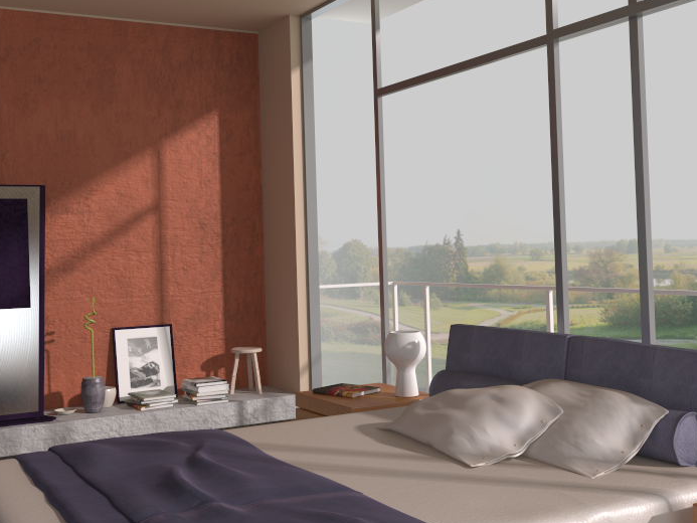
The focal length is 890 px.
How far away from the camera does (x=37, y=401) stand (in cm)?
589

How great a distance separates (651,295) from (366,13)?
3623 mm

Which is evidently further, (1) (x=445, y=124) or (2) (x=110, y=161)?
(1) (x=445, y=124)

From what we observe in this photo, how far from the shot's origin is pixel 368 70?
23.7 m

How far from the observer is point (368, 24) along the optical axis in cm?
2364

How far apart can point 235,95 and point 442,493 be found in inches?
192

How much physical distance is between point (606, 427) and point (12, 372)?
13.3 feet

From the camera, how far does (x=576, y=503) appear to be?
2751 millimetres

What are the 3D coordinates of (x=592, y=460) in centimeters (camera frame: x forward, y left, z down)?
(315, -84, 69)

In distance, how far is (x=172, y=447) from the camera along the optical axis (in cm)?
348

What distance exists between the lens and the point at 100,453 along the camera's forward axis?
3.37 m

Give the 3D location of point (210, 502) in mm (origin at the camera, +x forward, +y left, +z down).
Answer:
(2650, 406, 708)

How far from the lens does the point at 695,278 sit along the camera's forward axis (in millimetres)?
22449

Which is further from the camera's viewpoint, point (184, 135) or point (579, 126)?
point (579, 126)

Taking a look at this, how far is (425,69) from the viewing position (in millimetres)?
23419

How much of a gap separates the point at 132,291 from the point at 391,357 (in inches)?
107

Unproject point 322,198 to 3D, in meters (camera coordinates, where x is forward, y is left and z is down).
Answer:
(23.93, 0.71, -1.69)

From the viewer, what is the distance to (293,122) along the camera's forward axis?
266 inches

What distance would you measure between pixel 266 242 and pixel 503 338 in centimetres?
334

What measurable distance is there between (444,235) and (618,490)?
20669 millimetres

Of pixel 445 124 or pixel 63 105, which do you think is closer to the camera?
pixel 63 105

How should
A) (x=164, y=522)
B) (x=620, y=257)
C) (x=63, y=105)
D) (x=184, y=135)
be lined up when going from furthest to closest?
1. (x=620, y=257)
2. (x=184, y=135)
3. (x=63, y=105)
4. (x=164, y=522)

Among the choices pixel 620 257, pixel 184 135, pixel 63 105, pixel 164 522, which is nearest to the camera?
pixel 164 522
